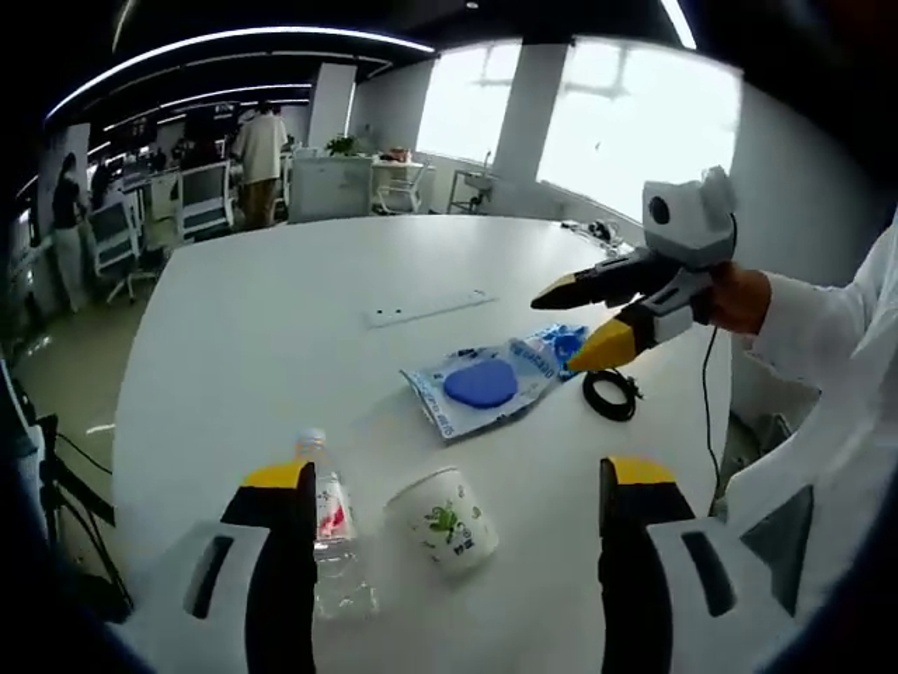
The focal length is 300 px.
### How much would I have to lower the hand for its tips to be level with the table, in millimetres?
The drop is 169 mm.

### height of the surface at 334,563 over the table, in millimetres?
Its height is 43 mm.

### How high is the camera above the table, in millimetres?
The camera is at 282 mm.

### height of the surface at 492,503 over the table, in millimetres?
Its height is 0 mm.

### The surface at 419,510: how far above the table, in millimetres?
Its height is 57 mm.

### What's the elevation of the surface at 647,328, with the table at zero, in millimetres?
It's 213 mm up.

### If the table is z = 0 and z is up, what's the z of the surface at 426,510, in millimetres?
It's 59 mm up.

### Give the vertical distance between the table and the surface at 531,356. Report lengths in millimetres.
It's 24 mm up.

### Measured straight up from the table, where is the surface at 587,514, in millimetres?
Its height is 0 mm.

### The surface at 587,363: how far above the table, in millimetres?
It's 180 mm up.

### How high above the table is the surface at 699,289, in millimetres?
Its height is 249 mm.

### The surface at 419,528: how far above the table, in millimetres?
Its height is 48 mm.

